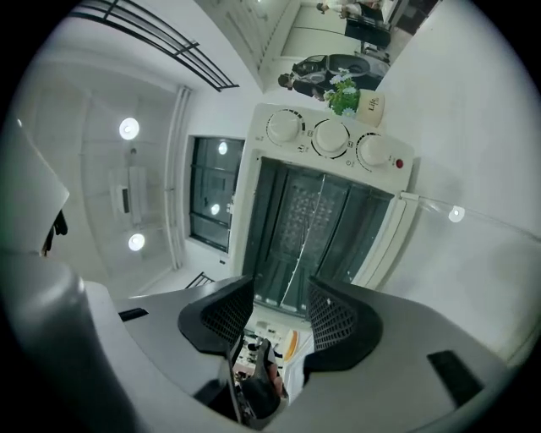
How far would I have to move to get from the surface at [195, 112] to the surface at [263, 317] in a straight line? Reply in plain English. Around 4.54 metres, point to point.
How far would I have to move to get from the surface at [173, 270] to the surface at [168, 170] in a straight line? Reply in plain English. Around 3.22 metres, point to point.
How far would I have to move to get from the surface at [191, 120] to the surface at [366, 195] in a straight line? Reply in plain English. Around 4.51 metres, point to point.
